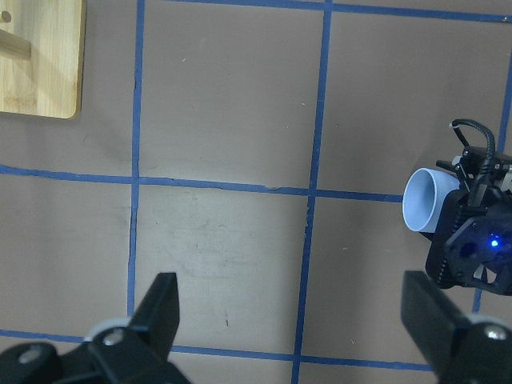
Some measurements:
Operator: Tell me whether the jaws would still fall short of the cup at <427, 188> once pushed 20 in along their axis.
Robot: No
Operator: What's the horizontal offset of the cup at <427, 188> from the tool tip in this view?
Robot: Something like 7.4 in right.
